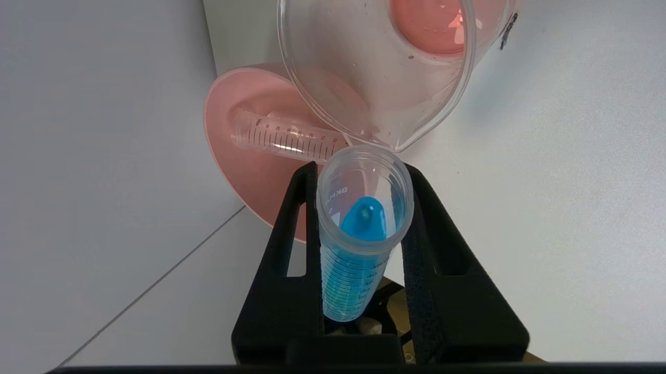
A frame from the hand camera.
Q: Seen from the camera, which is farther off, the bowl at pixel 234,156 or the point at 643,228? Tell me briefly.
A: I think the bowl at pixel 234,156.
Q: What's the distance to the point at 437,331 from the camera position? Tell me briefly.
A: Somewhere near 0.068 metres.
Q: camera to the empty tube at pixel 286,140 distance pls
Tell me briefly.
A: Its depth is about 0.265 metres.
Q: Depth estimate for the container at pixel 385,78, please. Tell me briefly.
A: It's about 0.248 metres away.
Q: From the camera, how far is the point at 214,185? Tell me briefly.
A: I'd estimate 0.406 metres.
Q: Which of the point at 490,314 and the point at 303,132 is at the greater distance from the camera? Tell me briefly.
A: The point at 303,132 is the more distant one.
